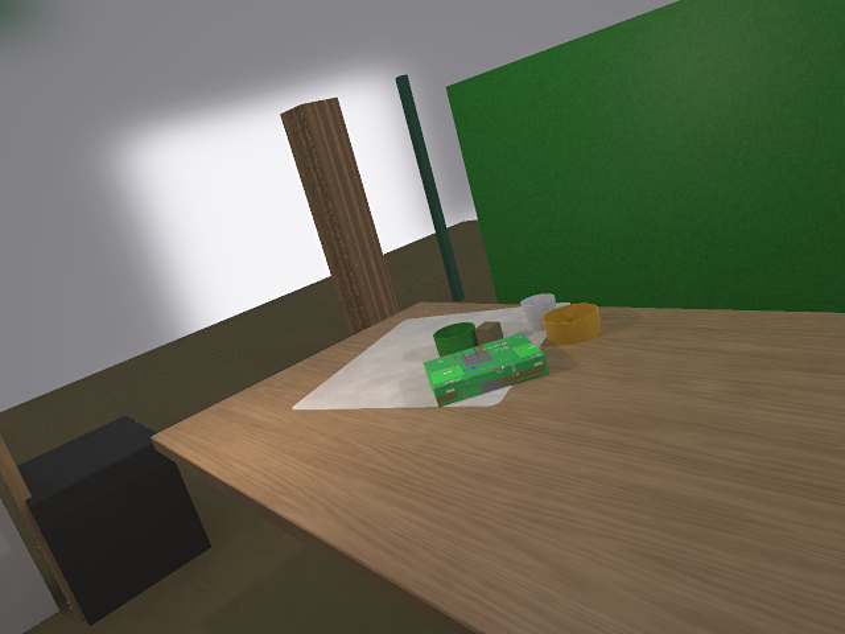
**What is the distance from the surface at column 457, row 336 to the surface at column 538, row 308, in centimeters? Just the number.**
15

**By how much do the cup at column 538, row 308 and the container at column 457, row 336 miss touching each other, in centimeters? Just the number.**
9

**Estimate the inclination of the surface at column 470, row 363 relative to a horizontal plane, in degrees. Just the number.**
0

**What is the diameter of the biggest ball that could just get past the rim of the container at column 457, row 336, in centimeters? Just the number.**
7

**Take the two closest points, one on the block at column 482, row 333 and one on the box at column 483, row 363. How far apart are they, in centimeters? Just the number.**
3

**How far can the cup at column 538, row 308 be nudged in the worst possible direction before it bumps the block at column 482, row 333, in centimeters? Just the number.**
5

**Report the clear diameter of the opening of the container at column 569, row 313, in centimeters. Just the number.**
9

